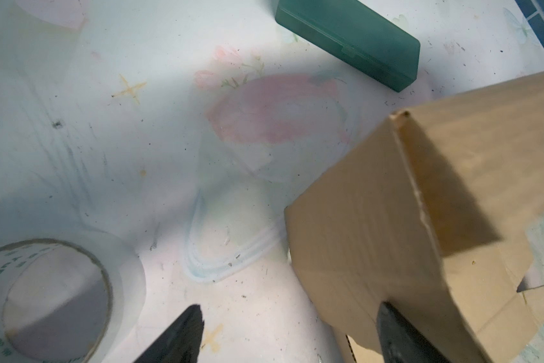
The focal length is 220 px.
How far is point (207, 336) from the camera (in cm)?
18.3
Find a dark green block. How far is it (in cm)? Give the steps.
Pixel: (318, 11)
Edge pixels: (335, 56), (364, 5)
Size in pixels = sqrt((364 - 335)^2 + (56 - 5)^2) = 59 px
Actual size ≈ 7.4 cm
Depth = focal length * actual size / size in pixels = 220 * 7.4 / 59 = 27.6 cm
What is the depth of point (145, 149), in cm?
19.8
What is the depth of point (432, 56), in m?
0.354
